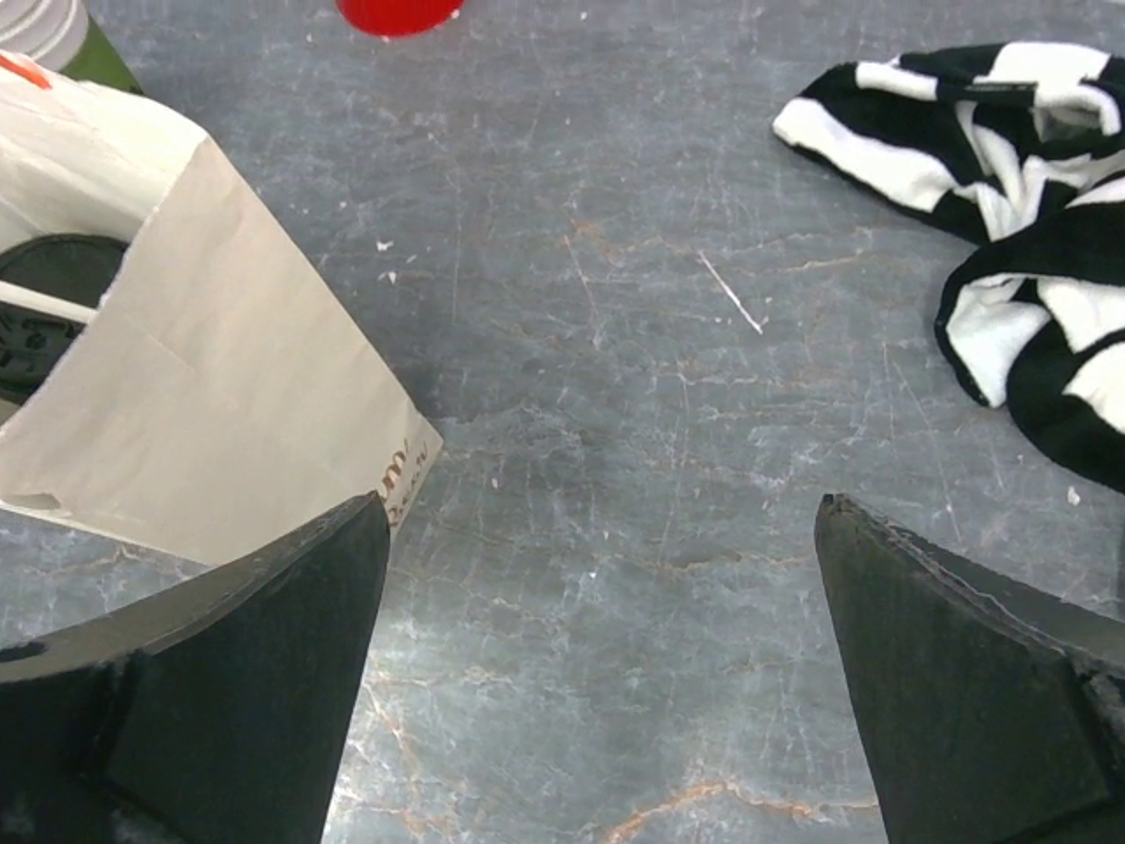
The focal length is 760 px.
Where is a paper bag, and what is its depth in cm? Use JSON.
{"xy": [220, 414], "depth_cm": 25.7}
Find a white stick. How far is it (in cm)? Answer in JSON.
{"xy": [4, 291], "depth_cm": 26.6}
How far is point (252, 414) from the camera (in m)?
0.275
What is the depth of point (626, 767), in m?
0.397
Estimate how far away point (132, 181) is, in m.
0.271
